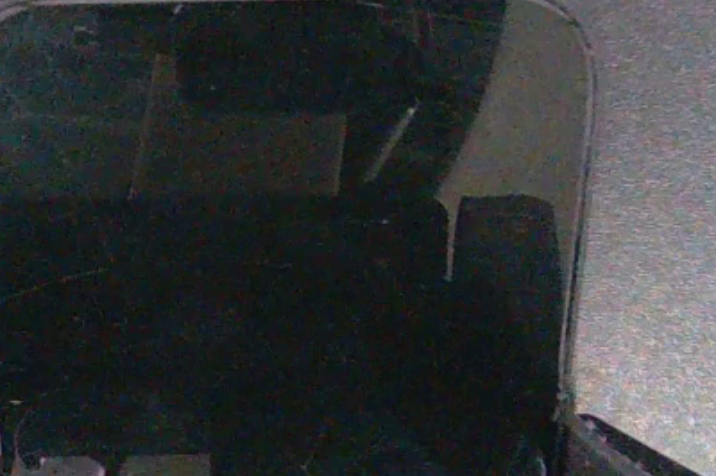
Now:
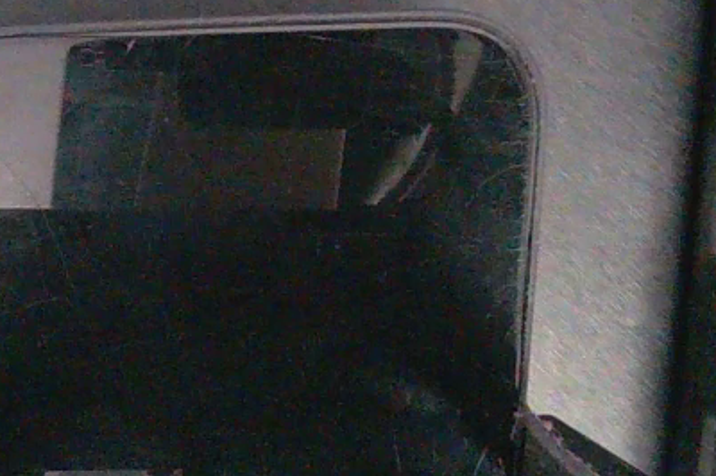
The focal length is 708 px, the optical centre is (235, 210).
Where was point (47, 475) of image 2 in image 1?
moved
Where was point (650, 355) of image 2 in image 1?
out of view
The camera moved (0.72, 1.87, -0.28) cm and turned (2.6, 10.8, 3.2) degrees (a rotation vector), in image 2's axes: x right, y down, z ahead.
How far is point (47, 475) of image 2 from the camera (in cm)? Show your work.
Match in image 1: it moved, so can't triangulate
Depth ≈ 8.3 cm
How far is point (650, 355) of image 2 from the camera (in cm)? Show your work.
Match in image 1: out of view, so can't triangulate
Depth ≈ 11.6 cm
